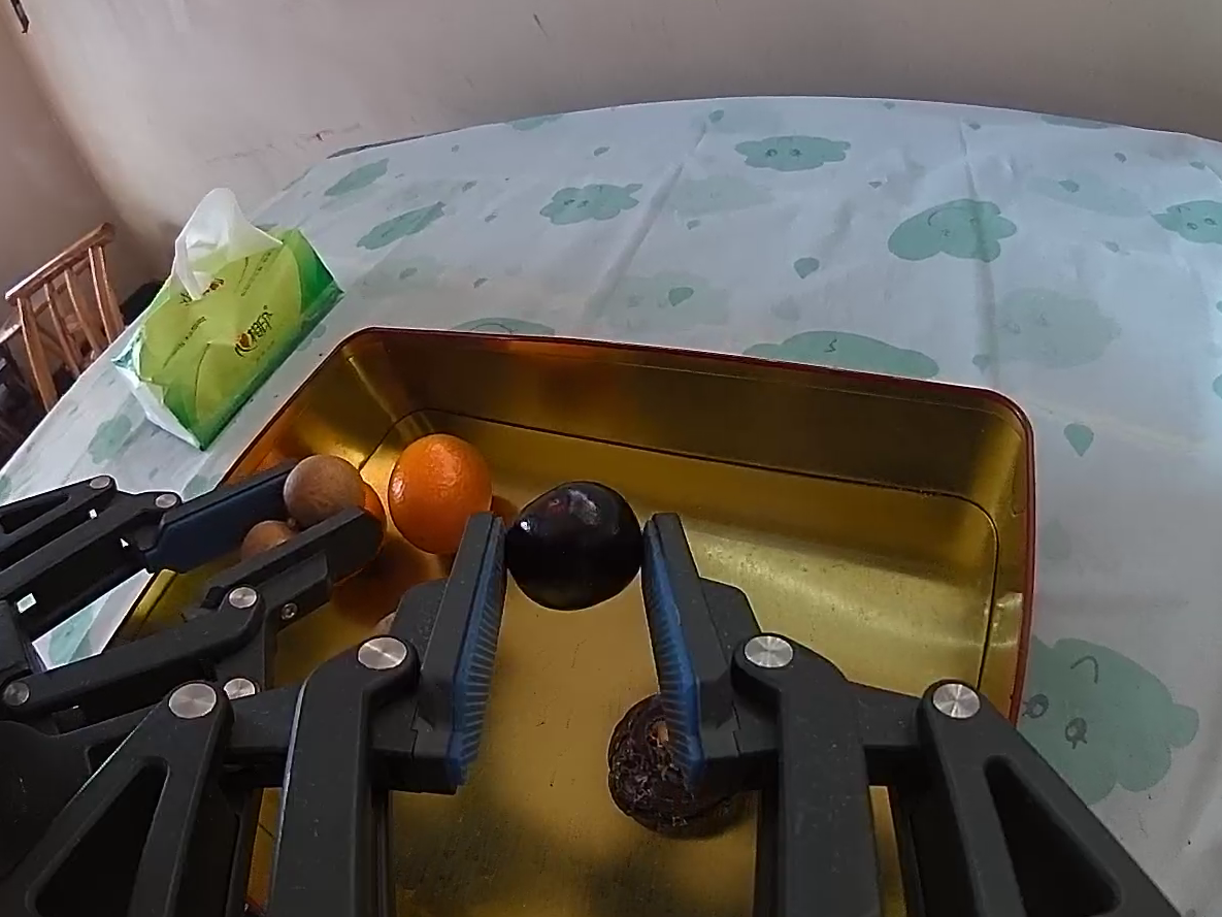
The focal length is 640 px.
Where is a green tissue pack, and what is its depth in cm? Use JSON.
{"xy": [245, 295], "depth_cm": 32.5}
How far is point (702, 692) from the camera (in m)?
0.070
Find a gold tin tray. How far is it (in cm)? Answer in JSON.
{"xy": [870, 509], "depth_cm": 17.0}
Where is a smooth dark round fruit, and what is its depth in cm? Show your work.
Pixel: (578, 542)
Edges: (516, 580), (633, 513)
Size in pixels = √((633 - 516)² + (580 - 513)²) = 135 px
Physical size ≈ 2.5 cm
Distance from the camera = focal length · physical size / size in pixels = 640 · 2.5 / 135 = 11.9 cm
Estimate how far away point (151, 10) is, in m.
0.948
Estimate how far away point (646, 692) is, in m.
0.155
